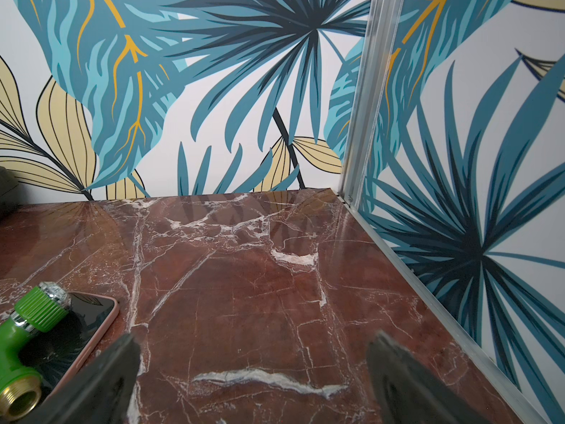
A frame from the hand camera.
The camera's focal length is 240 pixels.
Please determine how far apart pixel (x=129, y=287) and pixel (x=328, y=192) are. Give it in cm.
Answer: The distance of pixel (x=129, y=287) from pixel (x=328, y=192) is about 38.7 cm.
Which of pixel (x=341, y=240) or pixel (x=129, y=287) is the shorter distance from the camera?
Answer: Checking pixel (x=341, y=240) against pixel (x=129, y=287), the one with less depth is pixel (x=129, y=287).
What's the camera depth reading for pixel (x=37, y=168) (cm)?
Answer: From the lens, pixel (x=37, y=168) is about 39.2 cm away.
Quick one: depth of pixel (x=328, y=192) (cm)?
Answer: The camera sees pixel (x=328, y=192) at a depth of 51.4 cm.
Estimate the camera's range to pixel (x=503, y=159). Give it in cm.
Answer: Seen from the camera, pixel (x=503, y=159) lies at a depth of 27.8 cm.
